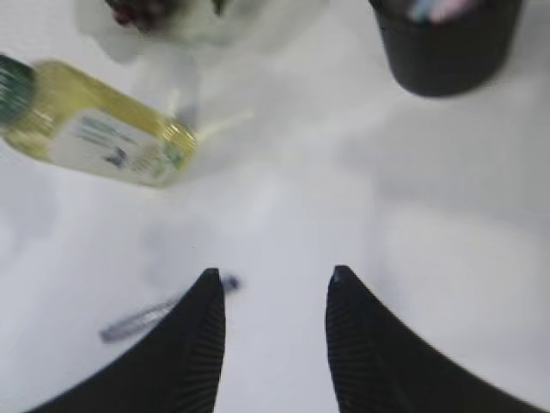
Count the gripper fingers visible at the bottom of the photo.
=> Two fingers
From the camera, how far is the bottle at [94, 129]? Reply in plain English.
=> Roughly 10.7 inches.
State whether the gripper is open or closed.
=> The gripper is open.
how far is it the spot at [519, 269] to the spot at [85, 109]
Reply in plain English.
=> Best guess: 11.1 inches.
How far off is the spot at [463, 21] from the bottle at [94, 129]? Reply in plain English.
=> I'd say 8.7 inches.
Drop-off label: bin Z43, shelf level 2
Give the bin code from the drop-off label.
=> Z43
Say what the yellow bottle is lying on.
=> A white surface
